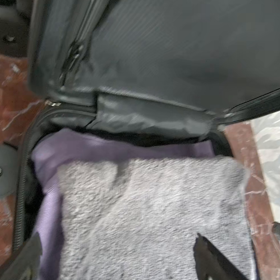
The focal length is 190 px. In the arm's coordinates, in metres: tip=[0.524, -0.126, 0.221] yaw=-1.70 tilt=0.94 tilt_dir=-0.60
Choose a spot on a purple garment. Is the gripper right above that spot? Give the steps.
Purple garment: at (49, 204)
Going straight down, the gripper lands at: (55, 231)
Offset right in the picture: about -0.009 m
Offset up in the picture: about 0.022 m
Picture right, in the arm's axes = (cos(yaw), sin(yaw)) = (cos(-1.70), sin(-1.70)) = (-0.129, -0.992)
Picture up, in the arm's axes = (-sin(yaw), cos(yaw)) = (0.992, -0.129)
Move = offset right * picture right + offset up * picture up = -0.009 * (-0.129, -0.992) + 0.022 * (0.992, -0.129) = (0.023, 0.006) m
Goal = tip + move = (0.524, -0.126) + (0.023, 0.006) = (0.547, -0.120) m
Length of the move = sqrt(0.023^2 + 0.006^2) = 0.024 m
Lined up (within 0.02 m)? 0.024 >= 0.02, so no
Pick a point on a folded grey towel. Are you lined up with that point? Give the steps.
Folded grey towel: at (146, 219)
Going straight down, the gripper lands at: (55, 231)
Offset right in the picture: about 0.107 m
Offset up in the picture: about 0.007 m
Picture right, in the arm's axes = (cos(yaw), sin(yaw)) = (cos(-1.70), sin(-1.70)) = (-0.129, -0.992)
Picture up, in the arm's axes = (-sin(yaw), cos(yaw)) = (0.992, -0.129)
Move = offset right * picture right + offset up * picture up = 0.107 * (-0.129, -0.992) + 0.007 * (0.992, -0.129) = (-0.007, -0.107) m
Goal = tip + move = (0.524, -0.126) + (-0.007, -0.107) = (0.517, -0.233) m
Length of the move = sqrt((-0.007)^2 + (-0.107)^2) = 0.107 m
Lined up (within 0.02 m)? 0.107 >= 0.02, so no
